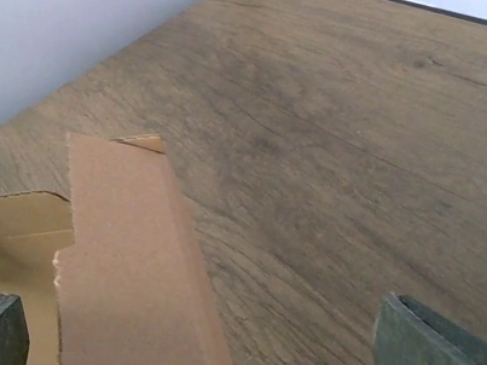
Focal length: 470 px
| the box at (139,346) camera distance | 10.1 cm |
| the box at (139,346) offset left or right | Left 1.3 cm |
